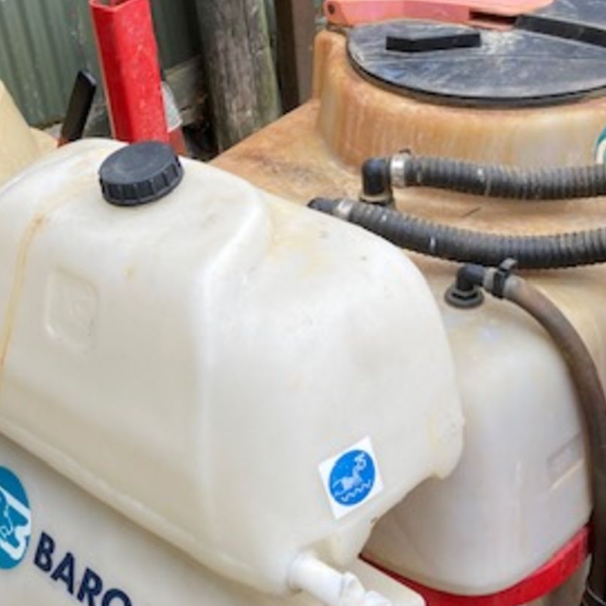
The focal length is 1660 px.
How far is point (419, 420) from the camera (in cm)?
155.8
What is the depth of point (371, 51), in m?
1.979
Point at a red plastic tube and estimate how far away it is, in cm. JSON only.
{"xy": [130, 64], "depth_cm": 200.0}
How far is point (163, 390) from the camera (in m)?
1.566
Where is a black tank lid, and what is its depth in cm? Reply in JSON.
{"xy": [539, 42], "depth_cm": 191.7}
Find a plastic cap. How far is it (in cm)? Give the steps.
Location: (139, 174)
Edges: (101, 187), (180, 159)
Span in pixels = √((180 − 101)² + (187 − 159)²) = 84 px
True span ≈ 8.3 cm
Depth = focal length × true span / span in pixels = 1660 × 8.3 / 84 = 164.0 cm
